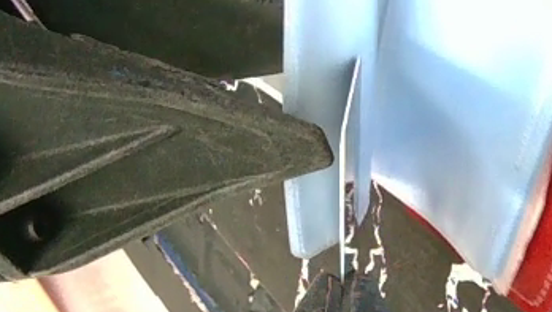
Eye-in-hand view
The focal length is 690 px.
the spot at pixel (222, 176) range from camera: 0.164 m.
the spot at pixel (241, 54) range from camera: 0.189 m.
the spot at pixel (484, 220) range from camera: 0.183 m.
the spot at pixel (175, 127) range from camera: 0.154 m.
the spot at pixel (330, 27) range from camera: 0.171 m.
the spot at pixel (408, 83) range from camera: 0.188 m.
